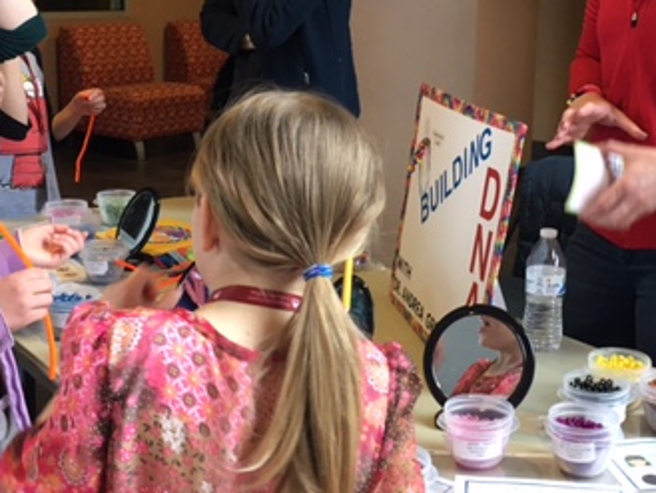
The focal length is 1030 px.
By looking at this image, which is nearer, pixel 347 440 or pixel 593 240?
pixel 347 440

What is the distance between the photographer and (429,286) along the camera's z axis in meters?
1.82

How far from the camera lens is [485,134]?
1.66 metres

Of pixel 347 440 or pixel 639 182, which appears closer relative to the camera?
pixel 347 440

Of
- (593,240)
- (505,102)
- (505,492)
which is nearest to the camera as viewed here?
(505,492)

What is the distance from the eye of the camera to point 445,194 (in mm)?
1795

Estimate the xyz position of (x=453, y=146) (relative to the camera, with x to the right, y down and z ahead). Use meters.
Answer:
(0.22, -0.17, 1.78)

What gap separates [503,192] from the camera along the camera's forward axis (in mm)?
1575

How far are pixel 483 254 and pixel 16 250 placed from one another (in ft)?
2.32

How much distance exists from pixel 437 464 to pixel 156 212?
1.05m

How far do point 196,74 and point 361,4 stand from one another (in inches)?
197

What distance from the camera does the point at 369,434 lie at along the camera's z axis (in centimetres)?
108

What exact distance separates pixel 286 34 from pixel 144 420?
1495mm

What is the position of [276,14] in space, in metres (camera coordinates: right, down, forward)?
(-0.12, -0.53, 2.33)

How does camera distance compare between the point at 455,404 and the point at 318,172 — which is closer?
the point at 318,172

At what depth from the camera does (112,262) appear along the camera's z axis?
86.5 inches

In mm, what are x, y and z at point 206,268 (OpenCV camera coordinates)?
(-128, 22, 1110)

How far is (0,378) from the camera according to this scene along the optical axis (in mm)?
1557

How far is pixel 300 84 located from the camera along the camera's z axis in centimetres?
247

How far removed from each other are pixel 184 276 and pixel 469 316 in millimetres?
452

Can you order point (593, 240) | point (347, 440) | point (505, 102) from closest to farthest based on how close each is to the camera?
point (347, 440) < point (593, 240) < point (505, 102)

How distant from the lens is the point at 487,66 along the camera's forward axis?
7133 mm

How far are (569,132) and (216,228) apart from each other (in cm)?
83
